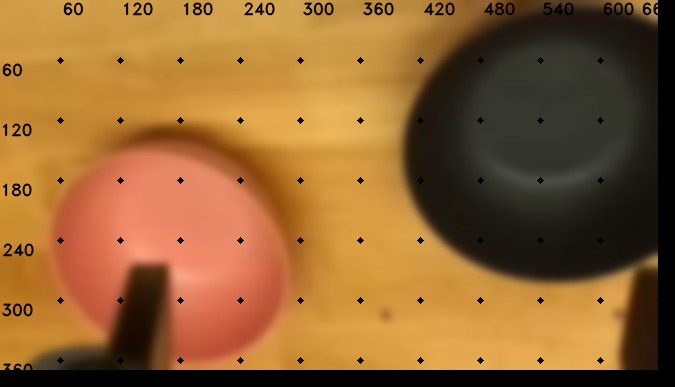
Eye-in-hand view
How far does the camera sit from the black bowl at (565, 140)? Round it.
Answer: 56 centimeters
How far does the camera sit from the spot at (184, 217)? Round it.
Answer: 62 centimeters
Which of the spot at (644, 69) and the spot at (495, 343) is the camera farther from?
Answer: the spot at (495, 343)
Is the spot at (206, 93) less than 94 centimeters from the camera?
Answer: yes
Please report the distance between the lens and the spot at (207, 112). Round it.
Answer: 58 centimeters
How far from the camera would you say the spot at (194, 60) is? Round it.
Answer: 57 centimeters
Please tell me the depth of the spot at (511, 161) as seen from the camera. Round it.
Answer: 57 centimeters
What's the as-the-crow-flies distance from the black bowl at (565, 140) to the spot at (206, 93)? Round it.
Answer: 24 centimeters
